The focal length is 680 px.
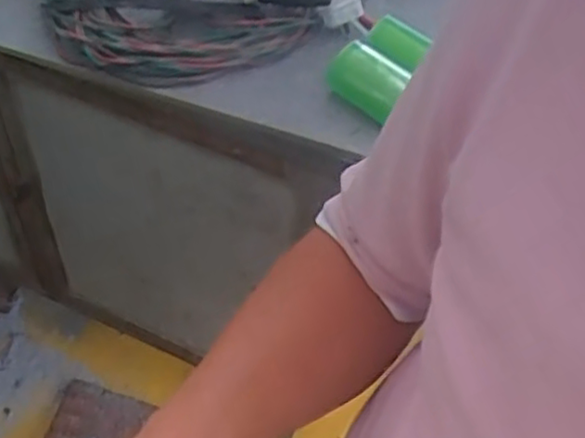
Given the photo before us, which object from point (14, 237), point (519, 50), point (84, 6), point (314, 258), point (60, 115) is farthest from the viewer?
point (14, 237)

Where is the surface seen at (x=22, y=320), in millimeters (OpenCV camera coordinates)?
(-622, 236, 1528)

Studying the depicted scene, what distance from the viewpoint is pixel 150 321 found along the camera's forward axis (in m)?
1.15

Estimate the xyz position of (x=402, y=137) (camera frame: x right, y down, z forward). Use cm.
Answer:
(5.9, -4.4, 37.6)

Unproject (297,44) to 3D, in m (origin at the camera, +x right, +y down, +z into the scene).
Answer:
(0.005, -0.194, 0.766)

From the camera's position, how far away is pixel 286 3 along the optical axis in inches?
30.69

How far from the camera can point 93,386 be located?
146.5 centimetres

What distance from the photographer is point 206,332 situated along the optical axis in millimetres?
1135

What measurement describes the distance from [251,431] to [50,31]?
0.53 m

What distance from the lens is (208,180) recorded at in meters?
0.85

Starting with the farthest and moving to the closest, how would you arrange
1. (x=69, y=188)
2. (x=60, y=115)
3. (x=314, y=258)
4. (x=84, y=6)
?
(x=69, y=188) → (x=60, y=115) → (x=84, y=6) → (x=314, y=258)

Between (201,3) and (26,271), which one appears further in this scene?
(26,271)

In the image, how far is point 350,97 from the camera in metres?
0.71

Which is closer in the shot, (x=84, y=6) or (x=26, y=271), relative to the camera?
(x=84, y=6)

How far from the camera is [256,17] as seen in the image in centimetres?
76.1

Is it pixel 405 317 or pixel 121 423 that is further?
pixel 121 423

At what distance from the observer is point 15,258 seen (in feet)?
3.98

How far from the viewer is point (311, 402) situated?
1.405 ft

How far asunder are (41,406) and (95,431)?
0.14m

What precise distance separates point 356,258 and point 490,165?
0.585ft

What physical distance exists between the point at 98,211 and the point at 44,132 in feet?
0.45

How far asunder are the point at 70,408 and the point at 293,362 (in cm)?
116.1

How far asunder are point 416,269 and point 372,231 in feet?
0.12
